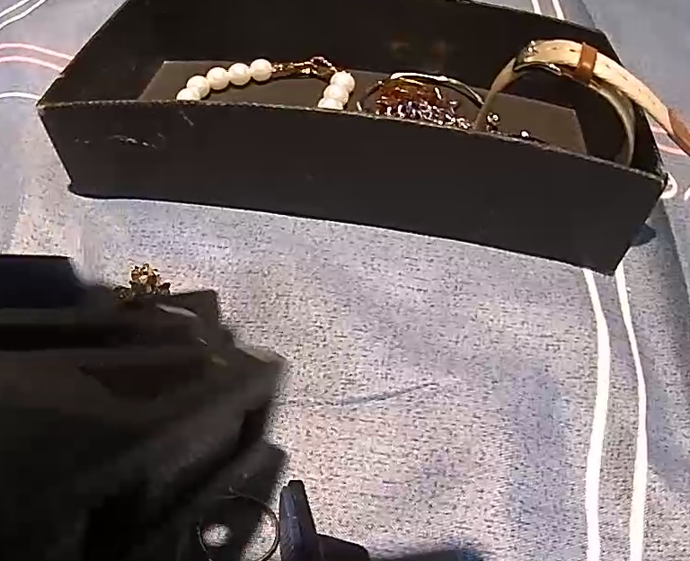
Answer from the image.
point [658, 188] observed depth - 141mm.
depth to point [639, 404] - 138mm.
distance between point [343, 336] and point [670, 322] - 106mm.
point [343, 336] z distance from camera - 149mm.
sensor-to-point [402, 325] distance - 152mm.
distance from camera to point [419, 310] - 156mm.
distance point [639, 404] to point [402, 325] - 73mm.
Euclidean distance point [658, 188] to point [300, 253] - 111mm.
